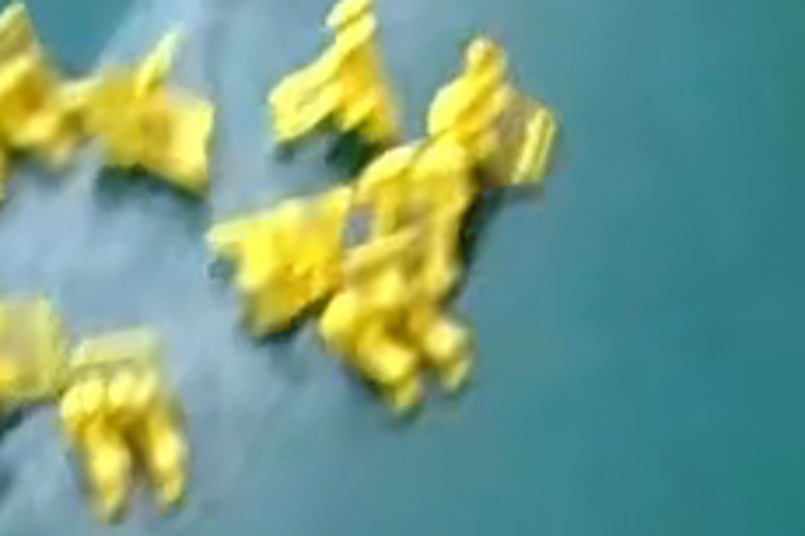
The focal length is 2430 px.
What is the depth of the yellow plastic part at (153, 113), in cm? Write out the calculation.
Opposite edges: (176, 32), (177, 189)
Physical span: about 3.7 cm
Span in the image = sqrt((177 - 176)^2 + (189 - 32)^2) = 157 px
Depth = focal length * physical span / span in the image = 2430 * 3.7 / 157 = 57.3 cm
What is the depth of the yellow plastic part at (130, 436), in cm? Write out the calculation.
Opposite edges: (116, 331), (164, 509)
Physical span: about 4.0 cm
Span in the image = sqrt((164 - 116)^2 + (509 - 331)^2) = 184 px
Depth = focal length * physical span / span in the image = 2430 * 4.0 / 184 = 52.8 cm
